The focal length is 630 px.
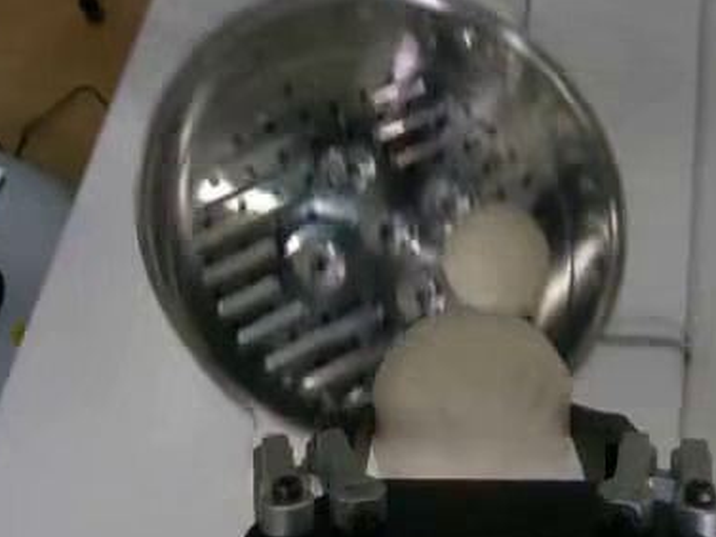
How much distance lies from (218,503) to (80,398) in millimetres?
139

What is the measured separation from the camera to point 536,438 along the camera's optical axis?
21.9 centimetres

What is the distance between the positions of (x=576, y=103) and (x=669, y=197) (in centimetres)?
31.4

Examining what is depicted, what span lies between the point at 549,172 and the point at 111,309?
0.378m

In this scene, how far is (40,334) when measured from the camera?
0.547 m

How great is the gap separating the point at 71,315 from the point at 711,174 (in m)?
0.647

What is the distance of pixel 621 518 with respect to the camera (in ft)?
0.461

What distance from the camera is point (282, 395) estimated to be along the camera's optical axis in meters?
0.396

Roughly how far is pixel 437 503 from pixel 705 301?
564 mm

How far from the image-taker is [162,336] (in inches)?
21.83

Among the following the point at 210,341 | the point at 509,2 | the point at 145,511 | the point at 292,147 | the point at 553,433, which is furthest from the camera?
the point at 509,2

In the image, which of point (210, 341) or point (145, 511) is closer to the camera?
point (210, 341)

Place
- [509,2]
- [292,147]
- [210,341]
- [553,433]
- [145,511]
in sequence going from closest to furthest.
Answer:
[553,433]
[210,341]
[292,147]
[145,511]
[509,2]

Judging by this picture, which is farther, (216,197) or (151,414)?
(151,414)

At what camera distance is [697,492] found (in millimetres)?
145

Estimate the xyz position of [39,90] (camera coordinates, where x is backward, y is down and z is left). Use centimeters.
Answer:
(-137.2, -36.4, 64.4)

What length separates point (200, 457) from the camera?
1.736ft

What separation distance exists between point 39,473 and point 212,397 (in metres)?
0.137

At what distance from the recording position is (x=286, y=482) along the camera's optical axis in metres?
0.157

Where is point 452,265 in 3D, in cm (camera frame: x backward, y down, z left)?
(-41.9, -0.2, -6.5)

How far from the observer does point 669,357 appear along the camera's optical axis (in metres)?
0.593

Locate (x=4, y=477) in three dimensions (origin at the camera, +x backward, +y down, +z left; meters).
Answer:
(-0.514, 0.160, 0.267)

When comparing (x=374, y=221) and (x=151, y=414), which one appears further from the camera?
(x=151, y=414)
